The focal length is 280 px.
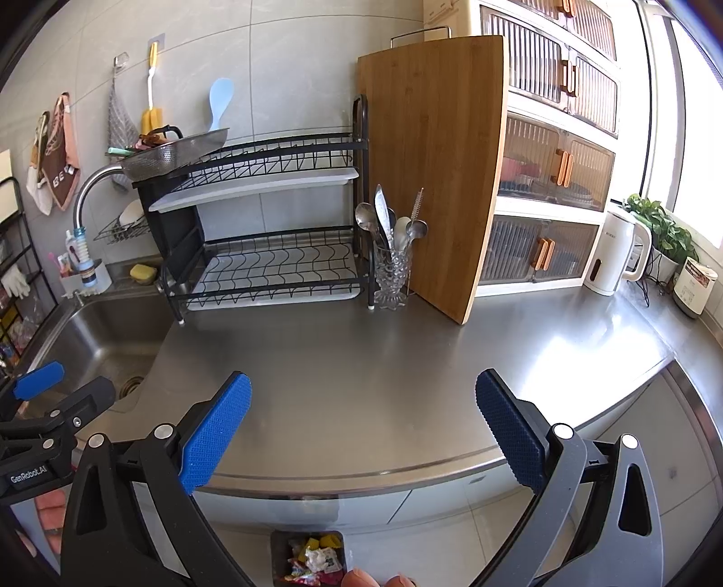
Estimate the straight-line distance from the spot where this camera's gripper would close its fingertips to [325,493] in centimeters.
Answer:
23.7

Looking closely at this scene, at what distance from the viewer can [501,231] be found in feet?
1.596

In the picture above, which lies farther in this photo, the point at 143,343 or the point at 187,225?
the point at 143,343

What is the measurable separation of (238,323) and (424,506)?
2.016ft

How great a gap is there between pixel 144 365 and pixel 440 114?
39.13 inches

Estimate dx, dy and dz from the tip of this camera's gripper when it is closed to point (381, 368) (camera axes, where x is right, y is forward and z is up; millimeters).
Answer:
(31, 290, -74)

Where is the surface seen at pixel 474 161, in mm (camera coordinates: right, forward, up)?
(166, 346, 197)

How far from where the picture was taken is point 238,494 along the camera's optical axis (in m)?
0.257

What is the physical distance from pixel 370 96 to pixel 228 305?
507 mm

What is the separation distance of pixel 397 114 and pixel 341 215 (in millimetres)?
305

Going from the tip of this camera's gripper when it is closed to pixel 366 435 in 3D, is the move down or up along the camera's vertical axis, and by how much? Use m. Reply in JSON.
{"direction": "down", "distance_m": 0.141}

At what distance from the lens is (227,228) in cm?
64.8

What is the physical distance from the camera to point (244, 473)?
271mm

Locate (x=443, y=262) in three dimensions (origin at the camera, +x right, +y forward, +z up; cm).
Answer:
(14.8, 47.6, 6.1)

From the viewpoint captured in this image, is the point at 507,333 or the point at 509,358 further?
the point at 507,333

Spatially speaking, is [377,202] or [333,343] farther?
[333,343]

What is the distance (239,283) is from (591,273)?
2.950ft

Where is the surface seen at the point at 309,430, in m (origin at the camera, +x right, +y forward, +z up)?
(-0.066, 0.330, -0.175)

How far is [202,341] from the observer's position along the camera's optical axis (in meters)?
0.458

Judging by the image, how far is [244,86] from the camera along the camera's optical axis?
451 mm

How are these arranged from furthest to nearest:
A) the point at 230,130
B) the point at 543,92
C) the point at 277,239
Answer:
the point at 277,239 > the point at 230,130 > the point at 543,92

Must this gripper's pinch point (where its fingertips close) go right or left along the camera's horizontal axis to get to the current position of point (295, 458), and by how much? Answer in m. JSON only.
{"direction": "left", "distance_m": 0.081}

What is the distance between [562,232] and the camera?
19.67 inches

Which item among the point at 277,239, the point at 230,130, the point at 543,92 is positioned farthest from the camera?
the point at 277,239

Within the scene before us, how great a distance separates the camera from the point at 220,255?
650 millimetres

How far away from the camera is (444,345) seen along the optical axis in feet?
1.497

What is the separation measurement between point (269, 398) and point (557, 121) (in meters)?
0.694
